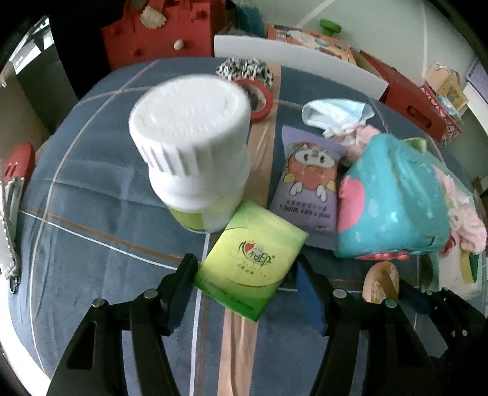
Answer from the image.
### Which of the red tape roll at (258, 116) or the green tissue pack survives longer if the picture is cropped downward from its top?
The green tissue pack

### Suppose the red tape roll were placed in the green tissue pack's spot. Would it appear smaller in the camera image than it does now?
No

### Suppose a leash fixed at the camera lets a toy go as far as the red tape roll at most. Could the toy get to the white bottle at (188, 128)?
Yes

